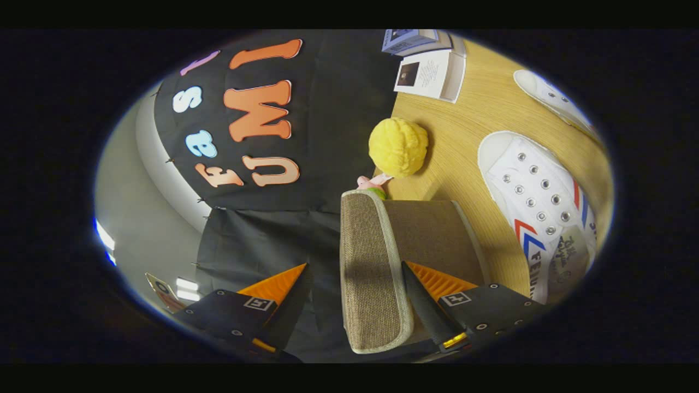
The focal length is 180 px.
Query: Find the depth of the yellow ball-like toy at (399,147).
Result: 31.7 cm
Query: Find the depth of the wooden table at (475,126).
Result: 18.4 cm
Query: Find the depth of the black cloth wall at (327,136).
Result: 74.2 cm
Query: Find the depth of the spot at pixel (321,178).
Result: 96.3 cm
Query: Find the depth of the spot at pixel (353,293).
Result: 12.8 cm
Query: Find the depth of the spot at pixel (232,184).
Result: 91.4 cm
